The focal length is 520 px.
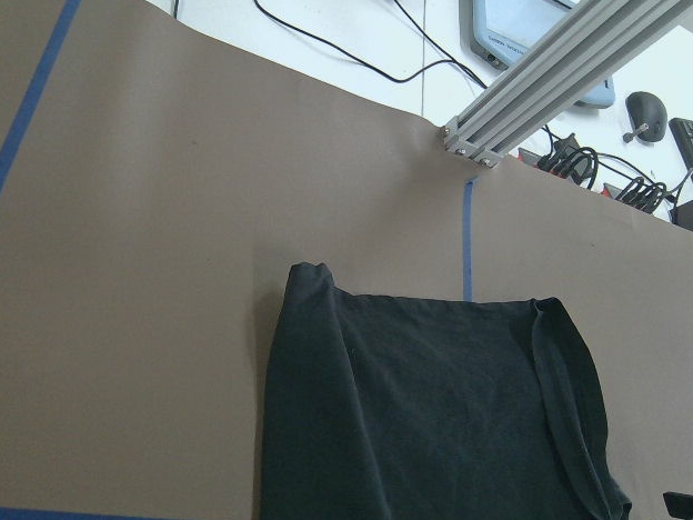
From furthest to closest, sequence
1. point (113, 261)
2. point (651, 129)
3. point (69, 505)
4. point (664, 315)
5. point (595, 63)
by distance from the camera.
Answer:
point (651, 129), point (664, 315), point (595, 63), point (113, 261), point (69, 505)

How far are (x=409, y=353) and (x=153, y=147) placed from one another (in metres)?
0.271

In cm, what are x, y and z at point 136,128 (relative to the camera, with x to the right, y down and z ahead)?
(-16.7, -10.5, 41.2)

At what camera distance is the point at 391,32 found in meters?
0.751

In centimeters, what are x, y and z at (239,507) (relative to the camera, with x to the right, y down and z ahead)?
(-7.3, 16.8, 35.1)

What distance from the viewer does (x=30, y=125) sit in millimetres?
377

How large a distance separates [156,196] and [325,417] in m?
0.212

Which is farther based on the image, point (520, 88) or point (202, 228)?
point (520, 88)

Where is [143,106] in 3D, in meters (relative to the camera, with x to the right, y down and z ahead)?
(-0.165, -0.125, 0.421)

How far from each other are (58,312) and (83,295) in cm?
1.9

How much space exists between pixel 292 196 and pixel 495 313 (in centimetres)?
22.9

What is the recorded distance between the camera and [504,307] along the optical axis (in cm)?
51.5

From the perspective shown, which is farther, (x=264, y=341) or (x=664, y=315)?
(x=664, y=315)

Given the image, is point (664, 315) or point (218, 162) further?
point (664, 315)

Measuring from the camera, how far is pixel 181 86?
17.46 inches

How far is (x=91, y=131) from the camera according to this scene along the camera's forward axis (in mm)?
395

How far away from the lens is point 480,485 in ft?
1.403

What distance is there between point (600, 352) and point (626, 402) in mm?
58

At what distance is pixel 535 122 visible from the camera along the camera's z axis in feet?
1.636

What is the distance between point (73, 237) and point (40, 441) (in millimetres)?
136

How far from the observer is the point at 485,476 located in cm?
43.3

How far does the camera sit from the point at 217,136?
44.1 centimetres

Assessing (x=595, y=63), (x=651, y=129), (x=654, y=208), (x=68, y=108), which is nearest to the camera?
(x=68, y=108)
